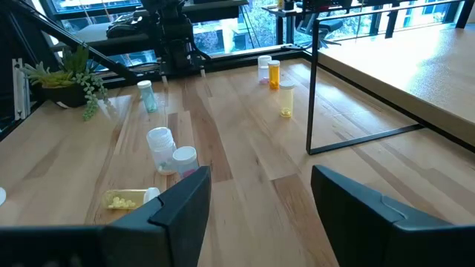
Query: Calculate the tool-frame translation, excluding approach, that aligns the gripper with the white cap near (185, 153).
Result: 0.075m left; 0.061m down.
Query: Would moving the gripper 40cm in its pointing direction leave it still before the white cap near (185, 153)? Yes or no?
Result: No.
